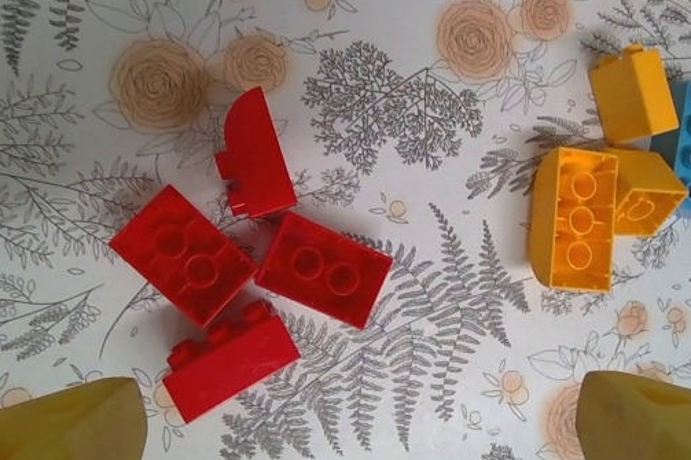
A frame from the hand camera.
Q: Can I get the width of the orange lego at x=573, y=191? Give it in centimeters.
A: 3.6 cm
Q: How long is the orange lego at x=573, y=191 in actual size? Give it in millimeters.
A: 64 mm
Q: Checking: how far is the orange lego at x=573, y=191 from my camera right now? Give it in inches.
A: 9.5 in
